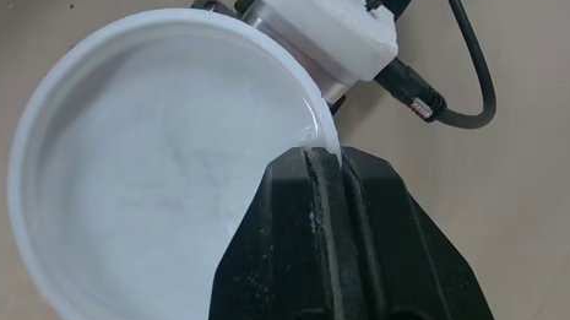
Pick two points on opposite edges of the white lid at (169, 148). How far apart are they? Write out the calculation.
Physical size: about 6.4 cm
Edges: (63, 318), (247, 26)
Apparent size = sqrt((247 - 63)^2 + (318 - 26)^2) = 345 px
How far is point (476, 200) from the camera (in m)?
0.292
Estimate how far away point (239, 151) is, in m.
0.105
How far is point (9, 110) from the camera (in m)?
0.215
